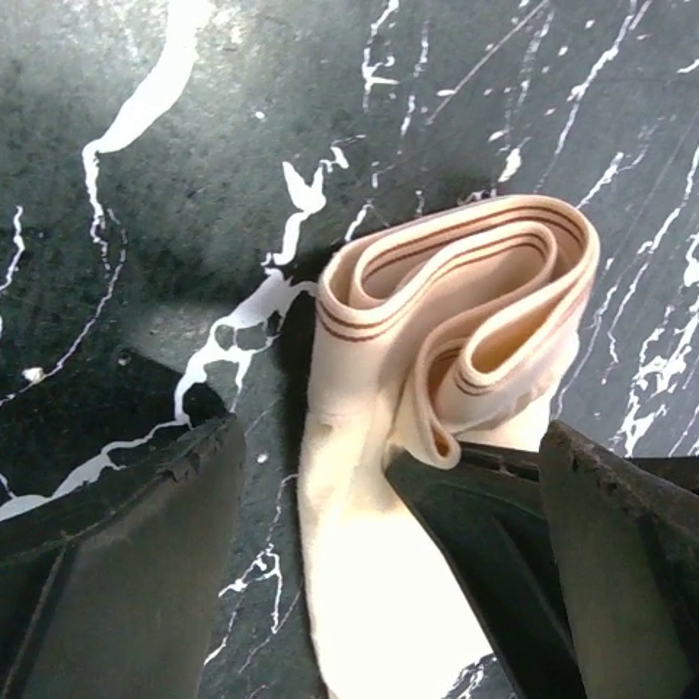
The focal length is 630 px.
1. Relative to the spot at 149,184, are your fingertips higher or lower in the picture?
lower
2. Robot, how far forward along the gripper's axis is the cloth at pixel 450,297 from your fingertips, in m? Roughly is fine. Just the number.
0.03
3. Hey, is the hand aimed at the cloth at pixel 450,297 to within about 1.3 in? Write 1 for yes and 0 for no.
1
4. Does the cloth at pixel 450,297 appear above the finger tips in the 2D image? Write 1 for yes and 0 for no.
1
